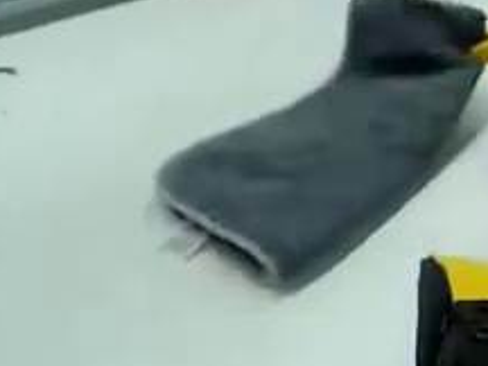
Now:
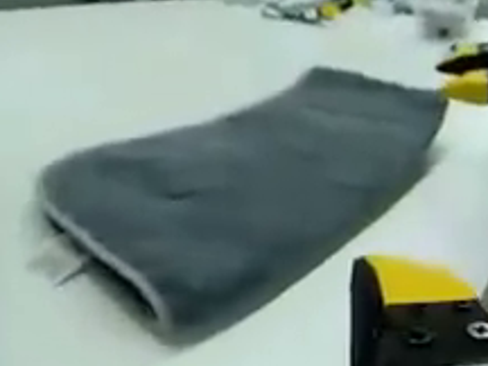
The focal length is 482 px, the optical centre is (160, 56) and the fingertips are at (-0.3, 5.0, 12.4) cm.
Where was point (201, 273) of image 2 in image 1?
[297, 234]
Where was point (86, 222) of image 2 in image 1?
[202, 207]
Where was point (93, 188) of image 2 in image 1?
[205, 179]
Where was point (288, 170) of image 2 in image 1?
[361, 139]
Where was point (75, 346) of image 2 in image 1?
[208, 305]
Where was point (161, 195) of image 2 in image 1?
[260, 176]
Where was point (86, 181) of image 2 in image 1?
[198, 174]
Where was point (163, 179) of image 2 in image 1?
[261, 162]
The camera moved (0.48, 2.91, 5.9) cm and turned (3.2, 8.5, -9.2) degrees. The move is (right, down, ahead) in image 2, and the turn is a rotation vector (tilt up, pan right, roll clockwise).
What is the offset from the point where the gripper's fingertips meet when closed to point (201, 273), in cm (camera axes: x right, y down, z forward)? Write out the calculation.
In image 1: (297, 234)
Lens distortion: too large to triangulate
Depth ~ 21.3 cm
Right of the camera ~ 2.0 cm
Down from the camera ~ 10.4 cm
Offset = (right, down, depth) - fingertips = (2.0, 10.4, 21.3) - (-0.3, 5.0, 12.4) = (2.3, 5.4, 8.9) cm
Between the fingers? no
